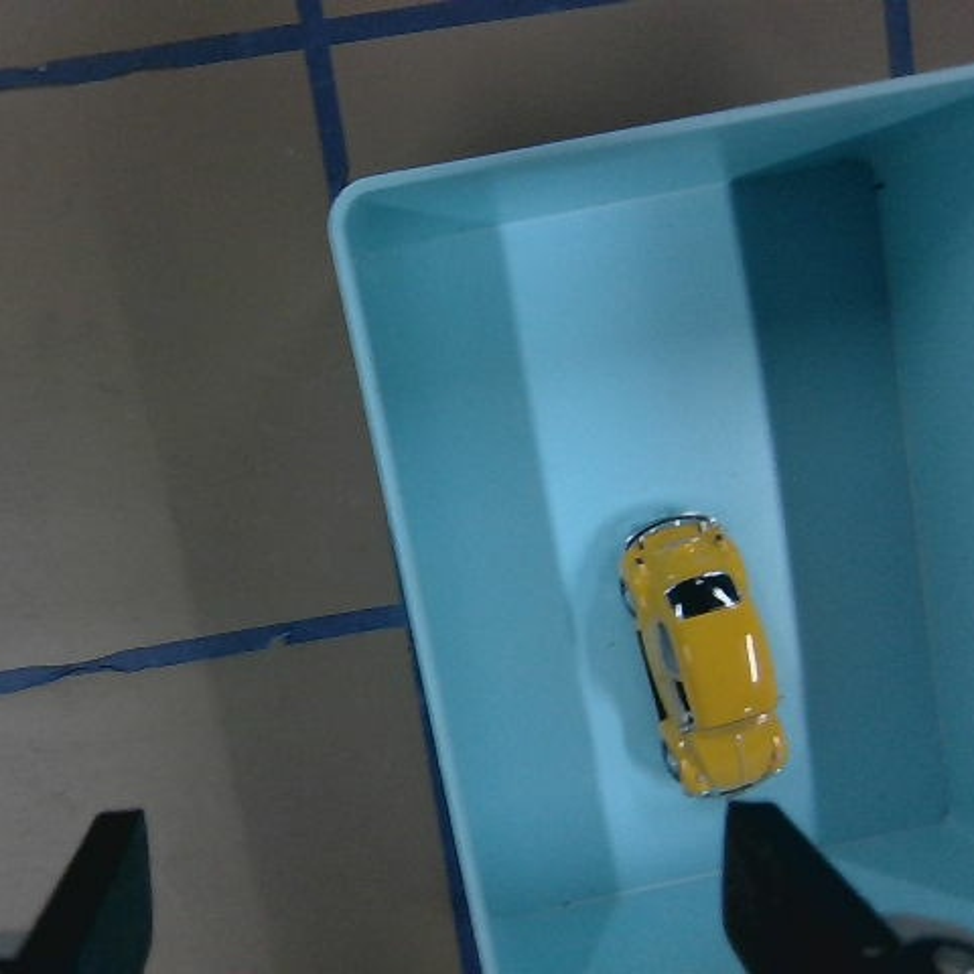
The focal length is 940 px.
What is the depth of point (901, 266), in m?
0.385
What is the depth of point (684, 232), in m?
0.387
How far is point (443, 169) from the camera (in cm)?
28.7
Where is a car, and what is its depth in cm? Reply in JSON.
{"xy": [686, 589], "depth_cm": 36.7}
